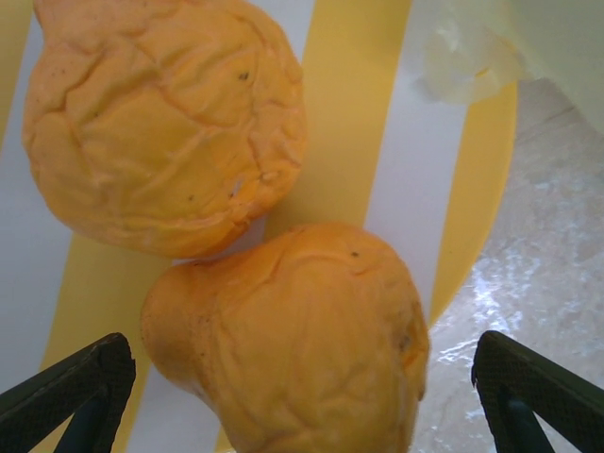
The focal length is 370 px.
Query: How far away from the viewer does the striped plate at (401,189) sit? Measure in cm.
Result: The depth is 13.3cm.
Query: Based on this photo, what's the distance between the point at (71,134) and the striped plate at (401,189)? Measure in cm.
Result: That's roughly 10.3cm.
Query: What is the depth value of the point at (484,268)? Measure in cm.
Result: Roughly 14.3cm from the viewpoint.
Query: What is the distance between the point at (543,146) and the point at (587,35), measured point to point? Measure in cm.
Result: Somewhere around 4.9cm.
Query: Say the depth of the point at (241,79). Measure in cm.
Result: The point at (241,79) sits about 7.3cm away.
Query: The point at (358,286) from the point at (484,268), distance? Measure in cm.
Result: About 9.0cm, straight-line.
